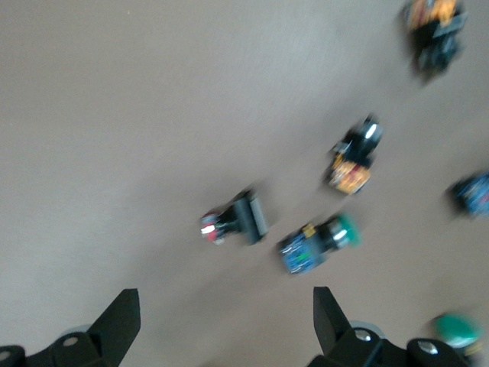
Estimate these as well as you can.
- fingers to the scattered push-buttons forward along the tool axis (cm): 13.9
- Image vertical correction to aim the fingers at the scattered push-buttons: up
